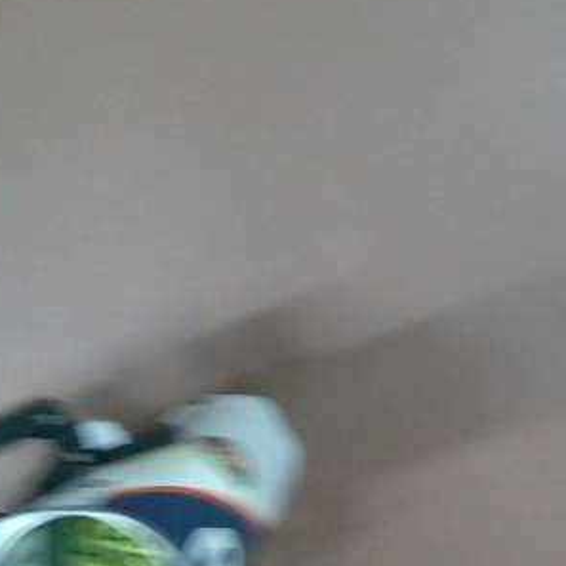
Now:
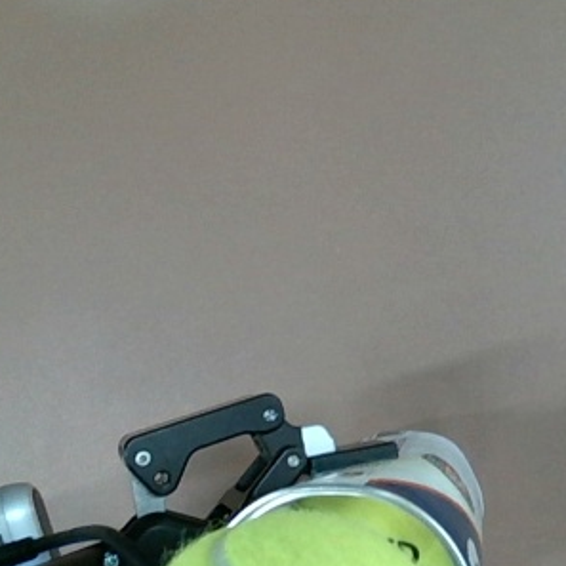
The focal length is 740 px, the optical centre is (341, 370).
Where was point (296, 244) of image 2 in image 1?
[145, 223]
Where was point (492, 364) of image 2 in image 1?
[345, 324]
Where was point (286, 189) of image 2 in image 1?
[127, 168]
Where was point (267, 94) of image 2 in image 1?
[93, 69]
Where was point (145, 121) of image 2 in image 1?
out of view
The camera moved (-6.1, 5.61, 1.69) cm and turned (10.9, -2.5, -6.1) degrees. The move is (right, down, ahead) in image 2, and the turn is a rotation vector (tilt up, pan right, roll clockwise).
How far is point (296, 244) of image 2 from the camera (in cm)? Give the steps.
Same point in image 1: (145, 223)
Lens distortion: small
Without the rotation = (145, 223) rotated by (-10.9, 2.5, 6.1) degrees = (192, 349)
Parallax in y = 349 - 244 = 105 px
Pixels from centre = 349 - 370 = -21 px
Depth = (focal length * move down - pixels from centre * move ahead) / parallax = (740 * 5.61 - (-21) * 1.69) / 105 = (4151.4 - (-35.49)) / 105 = 4186.89 / 105 = 39.9 cm
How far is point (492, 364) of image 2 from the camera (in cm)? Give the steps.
Same point in image 1: (345, 324)
Lens distortion: small
Without the rotation = (345, 324) rotated by (-10.9, 2.5, 6.1) degrees = (375, 468)
Parallax in x = 375 - 492 = -117 px
Pixels from centre = 375 - 341 = 34 px
Depth = (focal length * move right - pixels from centre * move ahead) / parallax = (740 * (-6.1) - 34 * 1.69) / (-117) = (-4514 - 57.46) / (-117) = -4571.46 / (-117) = 39.1 cm
